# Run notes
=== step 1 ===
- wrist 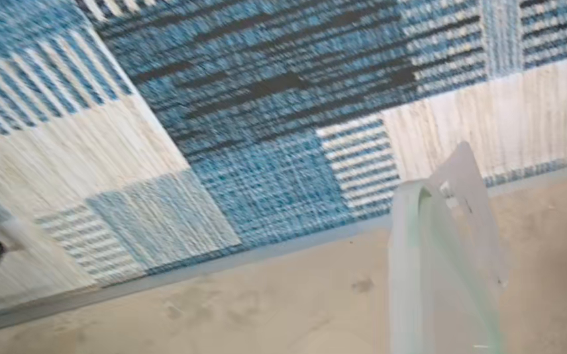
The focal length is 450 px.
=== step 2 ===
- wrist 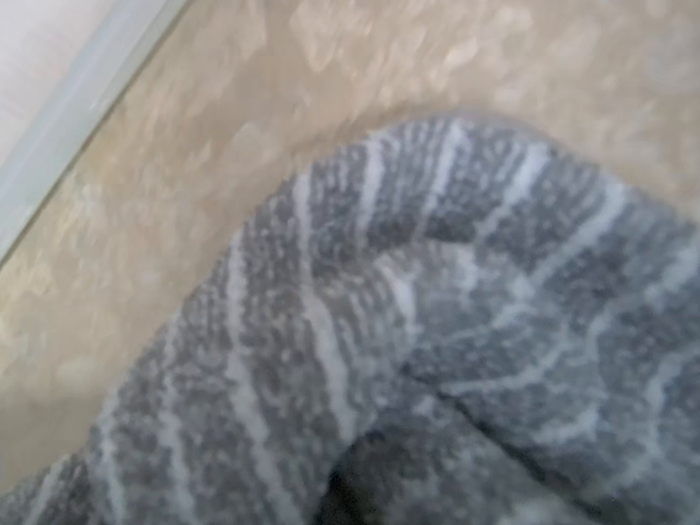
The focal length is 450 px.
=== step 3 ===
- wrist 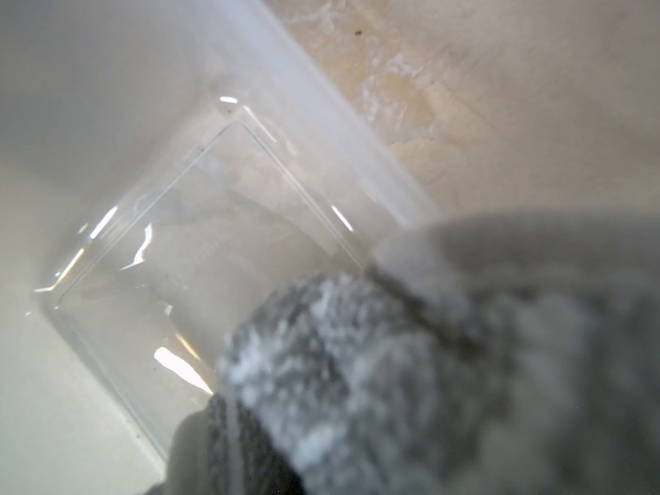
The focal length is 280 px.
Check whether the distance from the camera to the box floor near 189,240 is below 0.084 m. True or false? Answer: False.
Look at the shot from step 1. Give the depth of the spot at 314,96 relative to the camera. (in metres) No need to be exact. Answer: About 0.46 m.
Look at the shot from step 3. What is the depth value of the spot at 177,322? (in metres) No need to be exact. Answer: About 0.11 m.
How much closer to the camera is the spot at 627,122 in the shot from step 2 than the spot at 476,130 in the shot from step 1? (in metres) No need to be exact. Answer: 0.34 m.
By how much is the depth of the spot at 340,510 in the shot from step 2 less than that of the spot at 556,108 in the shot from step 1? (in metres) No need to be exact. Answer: 0.34 m.
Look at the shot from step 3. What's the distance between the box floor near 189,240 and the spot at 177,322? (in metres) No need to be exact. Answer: About 0.03 m.
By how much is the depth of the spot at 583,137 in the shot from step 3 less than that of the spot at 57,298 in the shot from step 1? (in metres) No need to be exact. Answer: 0.56 m.
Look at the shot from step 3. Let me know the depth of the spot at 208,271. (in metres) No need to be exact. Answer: About 0.11 m.
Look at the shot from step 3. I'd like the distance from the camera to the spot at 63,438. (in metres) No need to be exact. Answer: About 0.12 m.
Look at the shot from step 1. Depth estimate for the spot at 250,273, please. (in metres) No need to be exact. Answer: About 0.52 m.
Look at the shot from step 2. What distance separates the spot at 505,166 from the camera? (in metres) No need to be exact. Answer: About 0.10 m.
